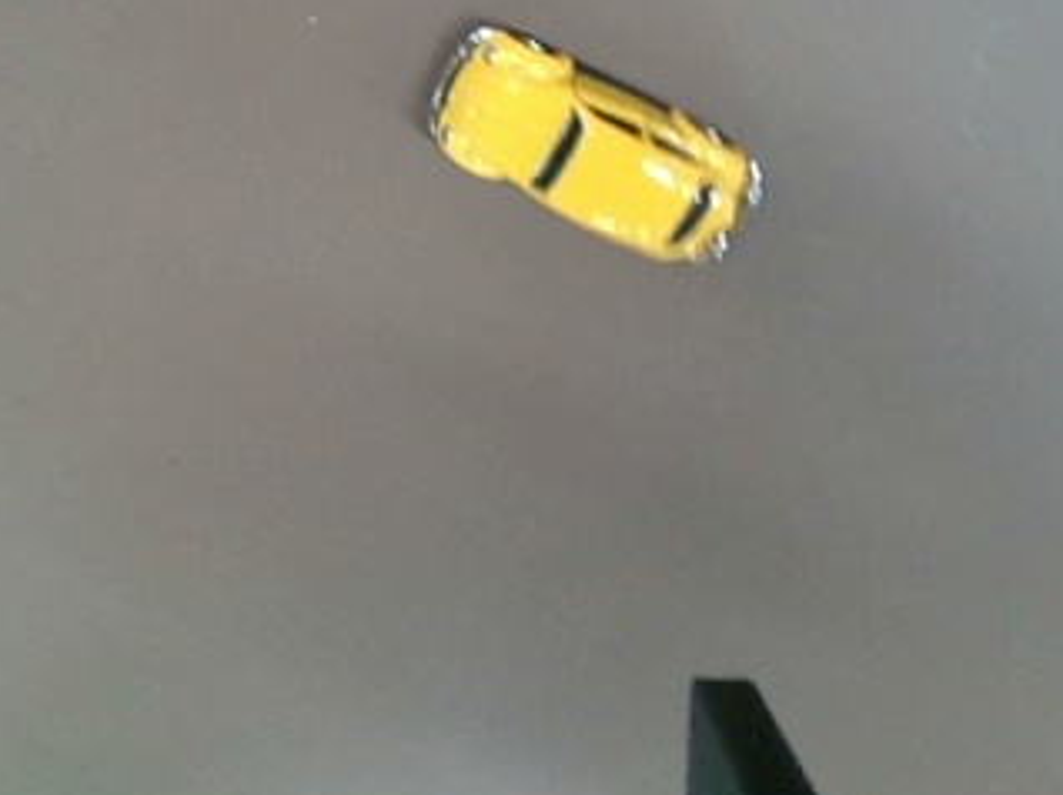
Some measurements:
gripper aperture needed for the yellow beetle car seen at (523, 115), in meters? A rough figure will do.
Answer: About 0.05 m.
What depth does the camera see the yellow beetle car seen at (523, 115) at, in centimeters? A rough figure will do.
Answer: About 41 cm.
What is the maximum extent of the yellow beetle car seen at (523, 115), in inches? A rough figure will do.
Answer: About 4 in.
